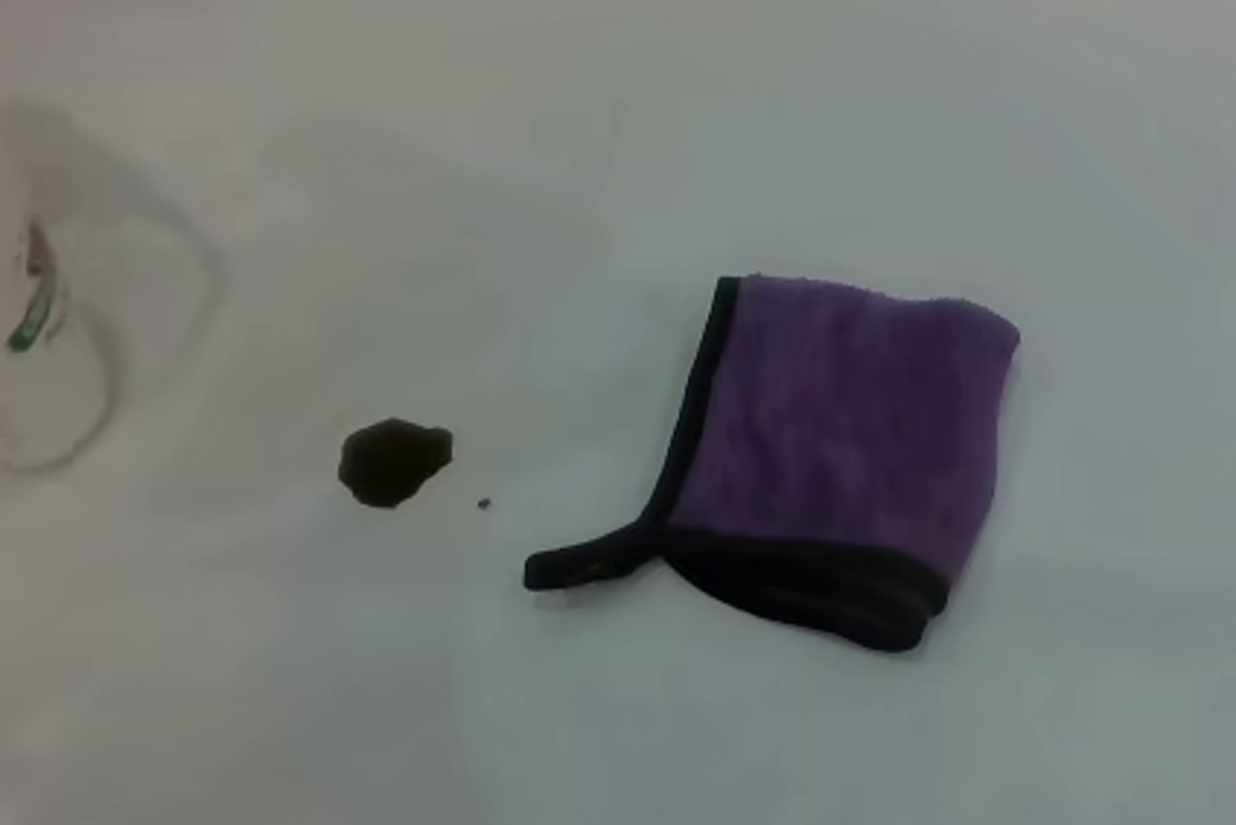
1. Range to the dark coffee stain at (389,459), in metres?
about 0.613 metres
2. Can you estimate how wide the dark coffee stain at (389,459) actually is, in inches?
about 1.4 inches
